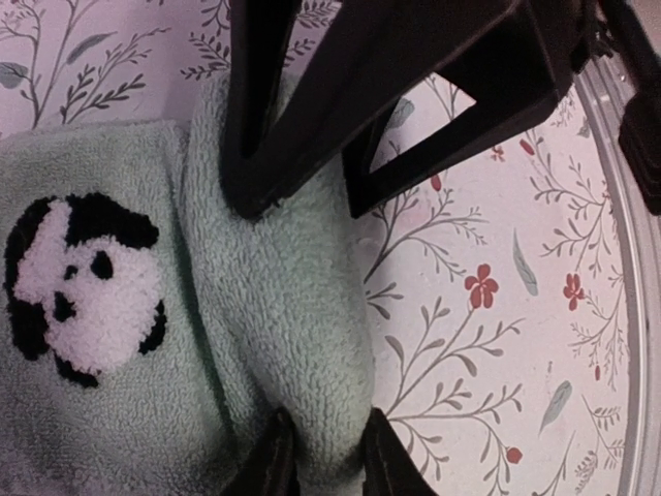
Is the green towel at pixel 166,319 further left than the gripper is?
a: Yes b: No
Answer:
a
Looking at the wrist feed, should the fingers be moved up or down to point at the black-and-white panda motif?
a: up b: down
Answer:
a
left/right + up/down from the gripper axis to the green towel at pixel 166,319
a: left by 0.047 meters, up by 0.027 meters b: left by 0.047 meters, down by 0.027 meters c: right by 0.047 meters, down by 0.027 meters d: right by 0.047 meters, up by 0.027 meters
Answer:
a
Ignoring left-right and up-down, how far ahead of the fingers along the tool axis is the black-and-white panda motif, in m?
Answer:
0.015 meters.
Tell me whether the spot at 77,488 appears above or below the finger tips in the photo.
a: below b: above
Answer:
a
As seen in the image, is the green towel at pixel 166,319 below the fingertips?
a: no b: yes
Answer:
a
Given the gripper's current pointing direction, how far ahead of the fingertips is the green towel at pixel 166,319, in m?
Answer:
0.012 meters.
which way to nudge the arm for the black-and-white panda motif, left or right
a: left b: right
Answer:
a
